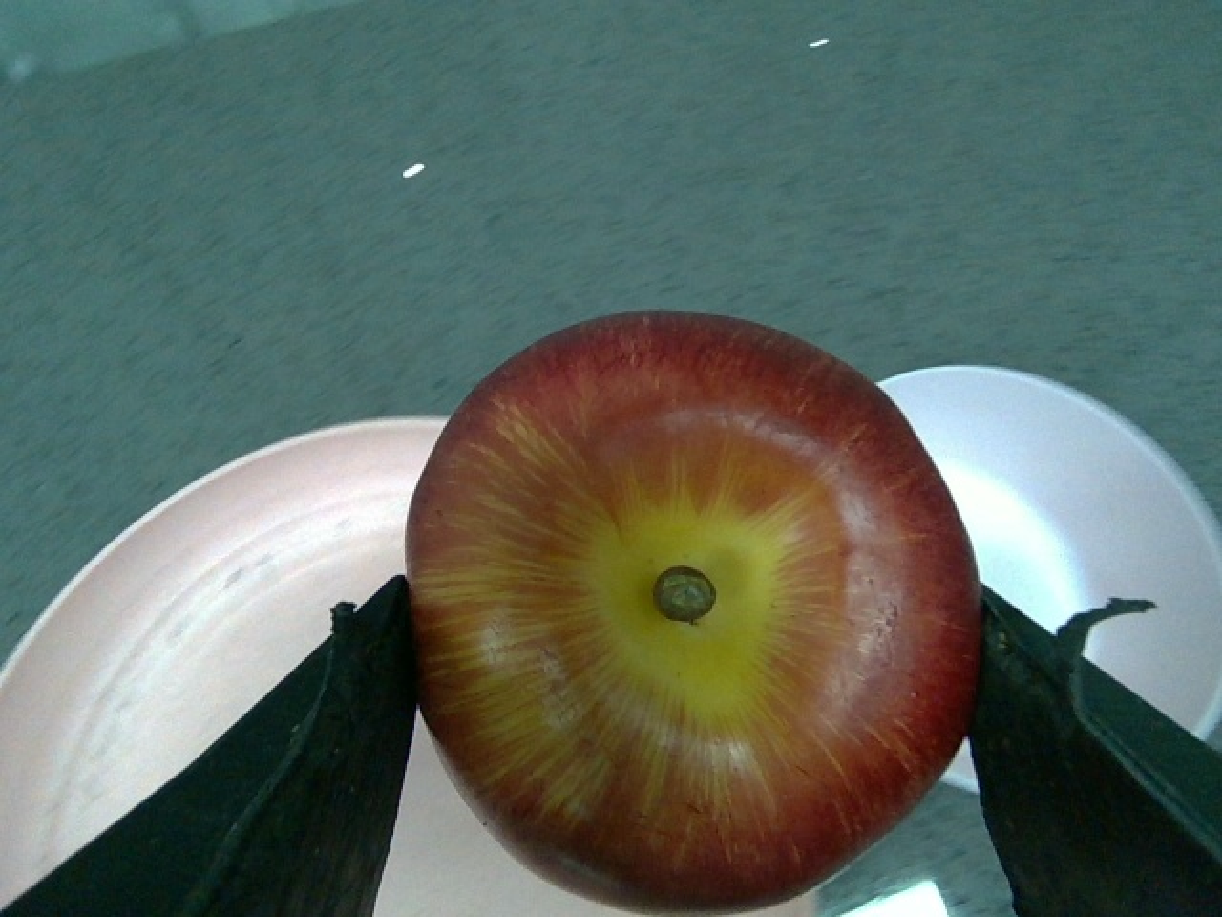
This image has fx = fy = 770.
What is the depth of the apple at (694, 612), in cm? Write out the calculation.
True size ~ 6.7 cm
Edges: (413, 612), (980, 612)
Apparent size = 980 - 413 = 567 px
Distance from the camera = focal length * true size / apparent size = 770 * 6.7 / 567 = 9.1 cm
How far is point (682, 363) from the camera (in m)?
0.096
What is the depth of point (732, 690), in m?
0.085
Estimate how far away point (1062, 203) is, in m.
0.313
